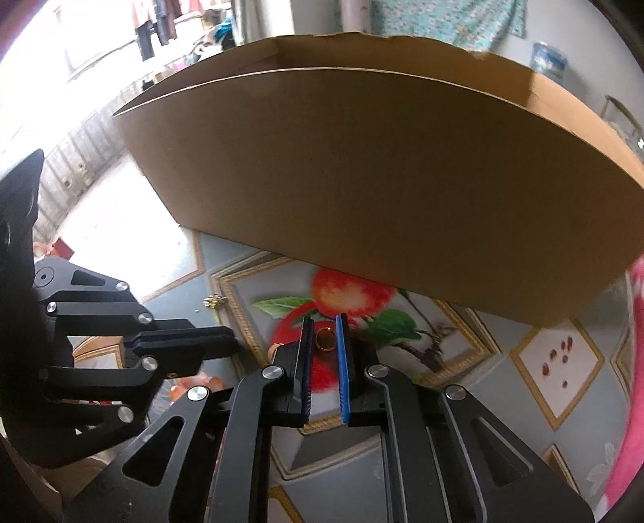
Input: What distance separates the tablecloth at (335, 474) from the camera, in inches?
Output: 3.4 in
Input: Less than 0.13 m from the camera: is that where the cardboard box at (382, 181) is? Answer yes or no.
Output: yes
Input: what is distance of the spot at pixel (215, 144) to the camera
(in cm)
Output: 8.7 cm
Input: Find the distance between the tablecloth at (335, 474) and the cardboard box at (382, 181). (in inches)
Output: 5.1 in
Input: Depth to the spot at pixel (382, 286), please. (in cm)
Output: 14.0 cm
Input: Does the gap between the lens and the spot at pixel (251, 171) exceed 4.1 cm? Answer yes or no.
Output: yes
